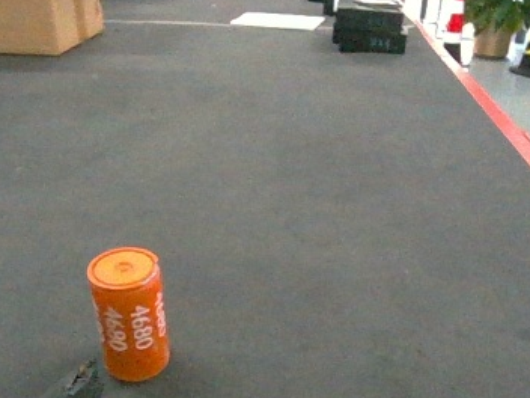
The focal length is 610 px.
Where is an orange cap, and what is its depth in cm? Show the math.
Location: (128, 314)
Endpoints: (119, 248), (145, 380)
Apparent size = √((145 − 119)² + (380 − 248)²) = 135 px
Real size ≈ 9.1 cm
Distance = focal length × real size ÷ apparent size = 610 × 9.1 ÷ 135 = 41.1 cm
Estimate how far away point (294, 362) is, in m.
0.432
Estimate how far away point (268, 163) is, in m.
0.751
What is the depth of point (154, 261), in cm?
39.3
